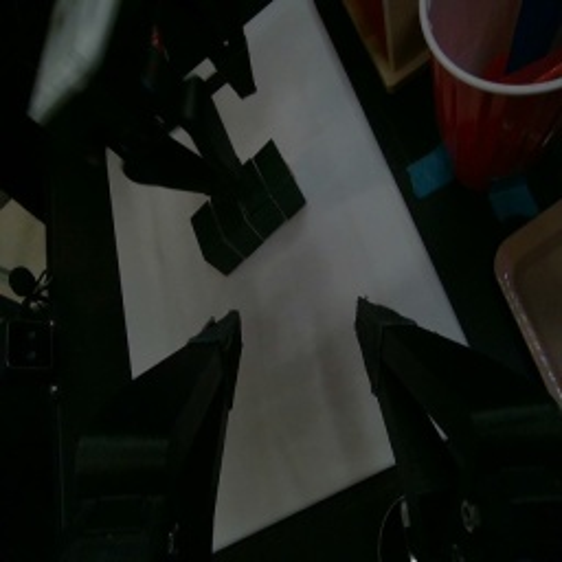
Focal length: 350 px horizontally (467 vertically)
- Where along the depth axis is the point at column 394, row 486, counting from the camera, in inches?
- 9 inches
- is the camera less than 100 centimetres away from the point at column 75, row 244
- Yes
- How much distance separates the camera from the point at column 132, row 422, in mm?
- 75 millimetres
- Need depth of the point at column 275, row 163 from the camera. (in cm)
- 28 centimetres
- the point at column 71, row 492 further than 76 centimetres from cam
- No
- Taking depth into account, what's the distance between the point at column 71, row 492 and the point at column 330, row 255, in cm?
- 31 centimetres
